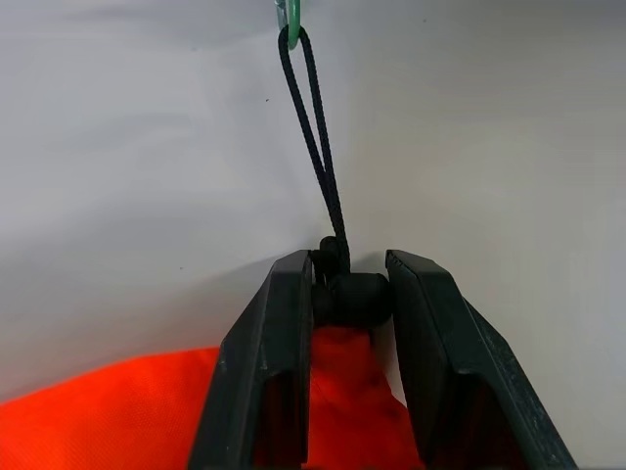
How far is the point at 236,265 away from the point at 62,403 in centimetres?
5.1

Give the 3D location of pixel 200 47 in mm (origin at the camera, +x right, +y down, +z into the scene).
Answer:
(-44, -72, 146)

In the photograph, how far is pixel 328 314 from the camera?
0.299 ft

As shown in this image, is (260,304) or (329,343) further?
(329,343)

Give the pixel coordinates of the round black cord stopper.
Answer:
(352,299)

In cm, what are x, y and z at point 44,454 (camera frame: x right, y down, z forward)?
(-5.7, 4.6, 8.0)

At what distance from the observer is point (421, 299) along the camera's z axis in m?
0.072

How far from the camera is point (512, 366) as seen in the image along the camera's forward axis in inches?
2.44

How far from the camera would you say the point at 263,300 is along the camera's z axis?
7.3cm

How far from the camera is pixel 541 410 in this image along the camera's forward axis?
0.057 m

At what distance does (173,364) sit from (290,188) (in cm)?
5.8

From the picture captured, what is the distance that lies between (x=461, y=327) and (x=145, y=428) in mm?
70

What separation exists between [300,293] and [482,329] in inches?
1.30

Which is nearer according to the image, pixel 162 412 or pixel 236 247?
pixel 162 412

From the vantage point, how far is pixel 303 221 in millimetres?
112

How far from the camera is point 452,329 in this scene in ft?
0.214

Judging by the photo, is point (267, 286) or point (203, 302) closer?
point (267, 286)

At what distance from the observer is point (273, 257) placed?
0.108 metres
